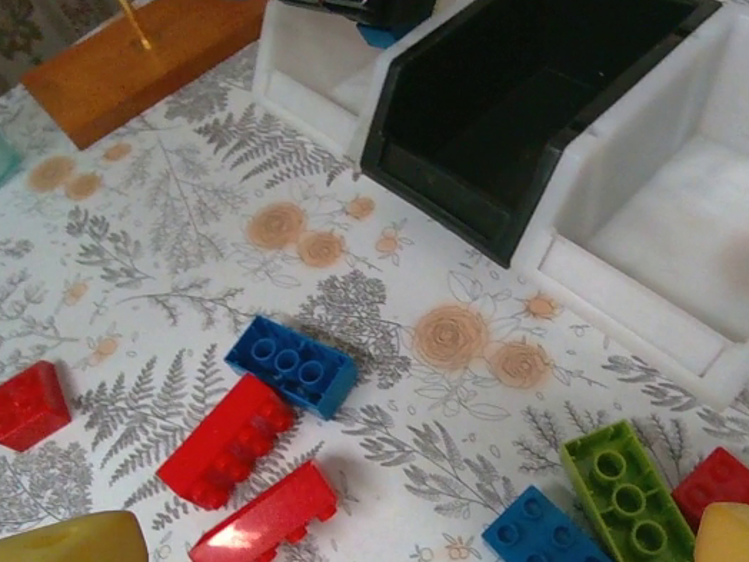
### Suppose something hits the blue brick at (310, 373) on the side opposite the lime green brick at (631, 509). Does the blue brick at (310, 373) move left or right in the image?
right

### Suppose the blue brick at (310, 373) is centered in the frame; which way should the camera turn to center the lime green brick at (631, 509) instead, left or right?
right

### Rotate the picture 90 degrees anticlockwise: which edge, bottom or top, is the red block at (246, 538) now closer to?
bottom

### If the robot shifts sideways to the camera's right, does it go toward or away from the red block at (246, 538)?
away from

